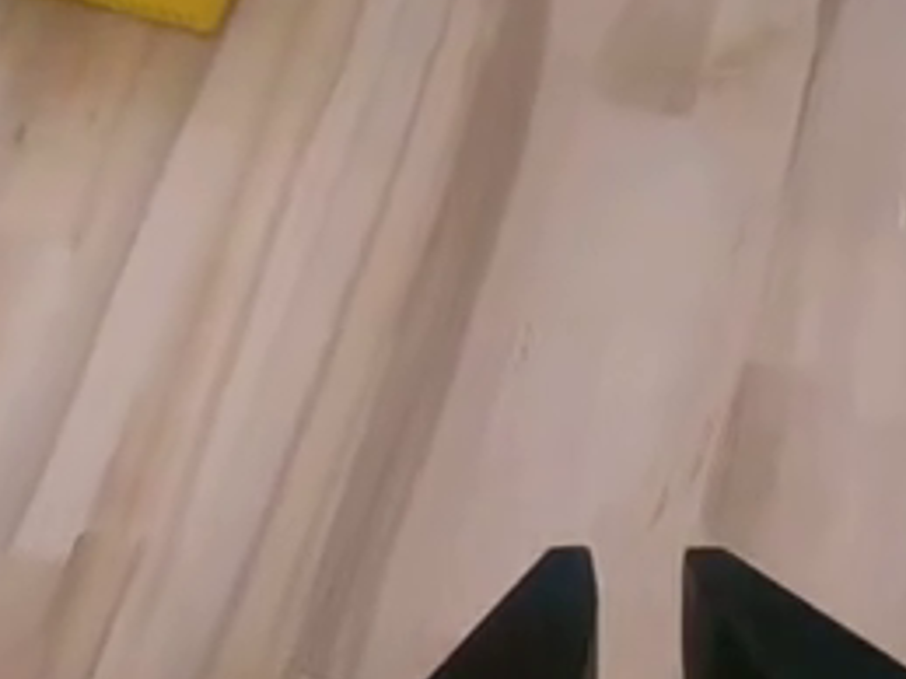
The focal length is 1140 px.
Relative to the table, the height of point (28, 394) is 0.0 cm.
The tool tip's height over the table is 31.4 cm.
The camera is 42.3 cm above the table.
